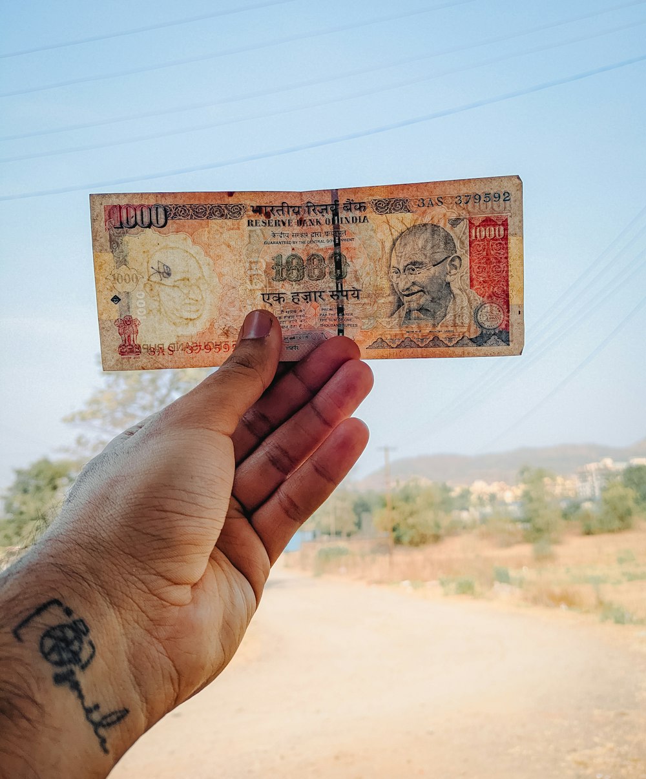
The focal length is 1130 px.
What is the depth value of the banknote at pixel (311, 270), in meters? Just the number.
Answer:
0.468
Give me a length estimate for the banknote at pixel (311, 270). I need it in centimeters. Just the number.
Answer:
17.5
